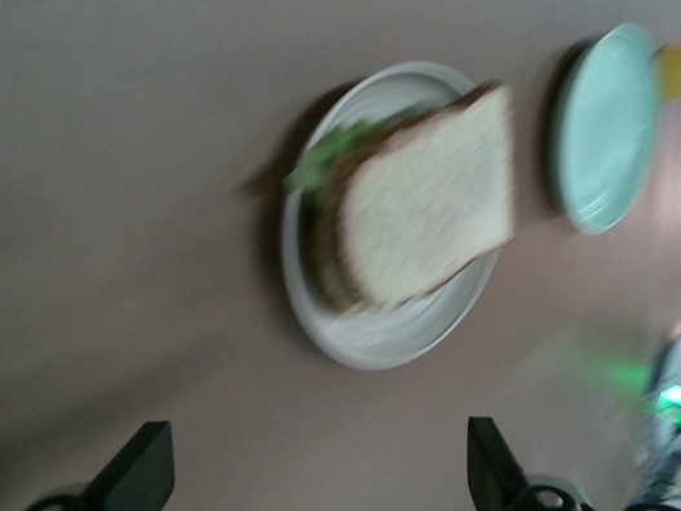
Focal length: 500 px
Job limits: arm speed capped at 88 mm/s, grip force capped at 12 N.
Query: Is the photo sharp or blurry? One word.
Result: Blurry
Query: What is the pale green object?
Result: It is a shallow, rounded dish, like a small plate or bowl.
Query: Camera distance of the sandwich at (420, 203) in meters?
Result: In camera coordinates, the sandwich at (420, 203) has a depth of 0.297 m.
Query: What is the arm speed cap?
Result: 88 mm/s
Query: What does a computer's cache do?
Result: It keeps frequently used data close at hand so it can be accessed faster.
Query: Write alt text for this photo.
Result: A sandwich with leafy greens sits on a white plate, with a small pale green dish nearby and dark gripper fingers at the bottom edge.
